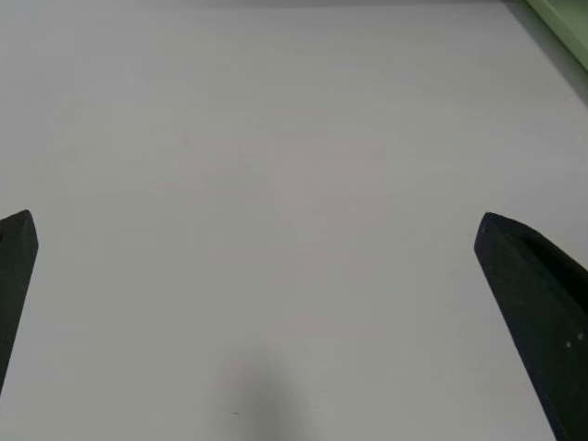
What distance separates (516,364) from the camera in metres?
0.21

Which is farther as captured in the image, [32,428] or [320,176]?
[320,176]

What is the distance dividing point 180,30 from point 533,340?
0.32 m

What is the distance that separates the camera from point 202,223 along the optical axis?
0.820ft

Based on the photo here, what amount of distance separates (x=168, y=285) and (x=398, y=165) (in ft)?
0.41

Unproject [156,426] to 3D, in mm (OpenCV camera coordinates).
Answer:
(-43, 65, 181)

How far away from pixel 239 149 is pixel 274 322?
0.10 m

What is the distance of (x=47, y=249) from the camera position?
0.23 m

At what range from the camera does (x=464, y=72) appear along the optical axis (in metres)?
0.35

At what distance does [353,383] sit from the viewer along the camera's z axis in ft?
0.65

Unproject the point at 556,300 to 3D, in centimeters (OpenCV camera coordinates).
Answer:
(4.1, 1.3, 10.1)

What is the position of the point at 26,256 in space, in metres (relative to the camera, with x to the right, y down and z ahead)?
(-0.054, 0.007, 0.114)

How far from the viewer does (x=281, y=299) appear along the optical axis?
222 millimetres

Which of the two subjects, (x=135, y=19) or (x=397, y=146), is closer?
(x=397, y=146)

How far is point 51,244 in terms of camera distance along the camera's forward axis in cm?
23.5

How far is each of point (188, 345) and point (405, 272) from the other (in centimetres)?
8.8

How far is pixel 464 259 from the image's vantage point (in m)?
0.24

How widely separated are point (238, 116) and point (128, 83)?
0.07 m

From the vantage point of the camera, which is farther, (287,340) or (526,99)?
(526,99)

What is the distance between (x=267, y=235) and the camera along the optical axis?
0.25m

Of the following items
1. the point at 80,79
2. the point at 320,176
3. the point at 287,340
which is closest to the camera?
the point at 287,340

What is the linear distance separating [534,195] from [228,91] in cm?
16.0

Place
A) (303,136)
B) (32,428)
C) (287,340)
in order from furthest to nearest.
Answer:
(303,136)
(287,340)
(32,428)
